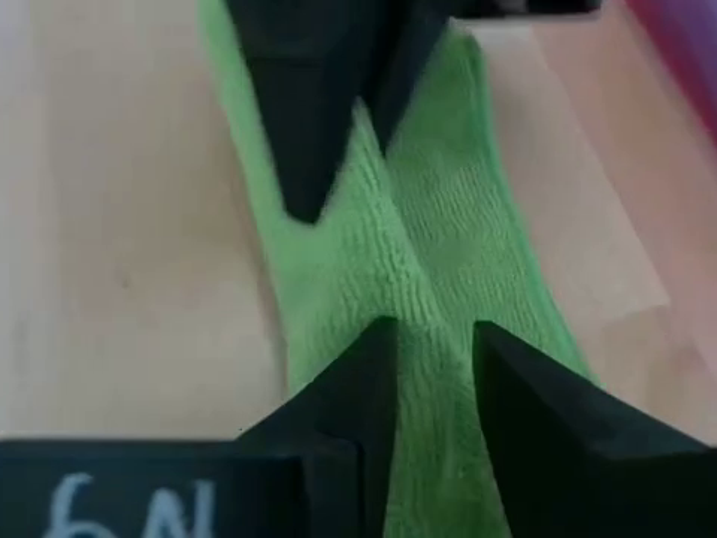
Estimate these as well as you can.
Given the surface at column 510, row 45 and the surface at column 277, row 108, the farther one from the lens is the surface at column 510, row 45.
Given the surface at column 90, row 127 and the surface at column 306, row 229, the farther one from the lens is the surface at column 90, row 127.
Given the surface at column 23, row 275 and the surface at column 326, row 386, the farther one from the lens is the surface at column 23, row 275.
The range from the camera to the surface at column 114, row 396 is 12.1 cm.
